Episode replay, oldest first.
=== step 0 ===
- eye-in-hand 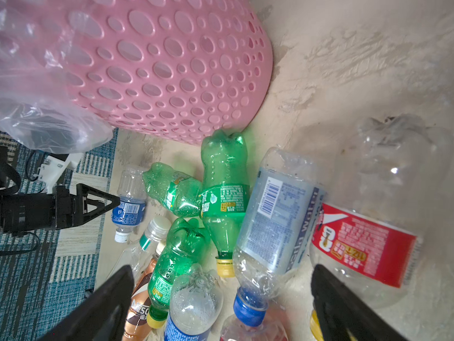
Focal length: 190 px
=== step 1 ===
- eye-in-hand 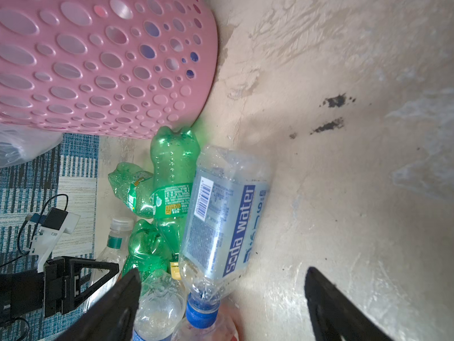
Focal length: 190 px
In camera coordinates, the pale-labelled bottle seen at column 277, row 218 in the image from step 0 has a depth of 6.7 inches.
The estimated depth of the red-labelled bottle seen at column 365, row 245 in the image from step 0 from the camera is 4.8 inches.
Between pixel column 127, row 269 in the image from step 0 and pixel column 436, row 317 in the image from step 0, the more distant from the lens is pixel column 436, row 317 in the image from step 0.
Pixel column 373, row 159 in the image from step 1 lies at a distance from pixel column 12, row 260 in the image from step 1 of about 34.2 inches.
